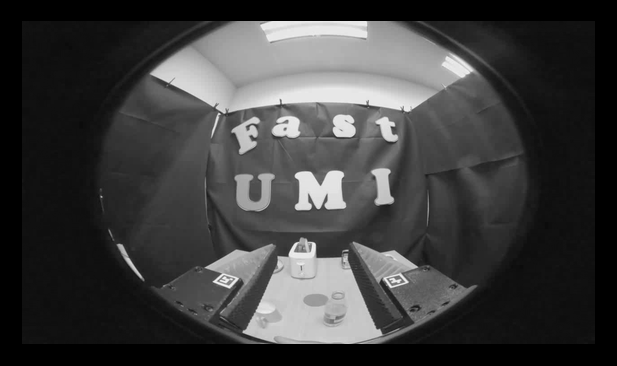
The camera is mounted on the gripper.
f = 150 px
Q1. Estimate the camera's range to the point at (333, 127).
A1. 105 cm

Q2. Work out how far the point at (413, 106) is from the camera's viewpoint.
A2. 109 cm

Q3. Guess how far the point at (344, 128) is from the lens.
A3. 105 cm

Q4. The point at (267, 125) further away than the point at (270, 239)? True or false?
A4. True

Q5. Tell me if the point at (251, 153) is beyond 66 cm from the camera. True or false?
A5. True

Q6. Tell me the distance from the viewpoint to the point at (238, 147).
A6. 106 cm

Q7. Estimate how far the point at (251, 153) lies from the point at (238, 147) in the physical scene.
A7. 16 cm

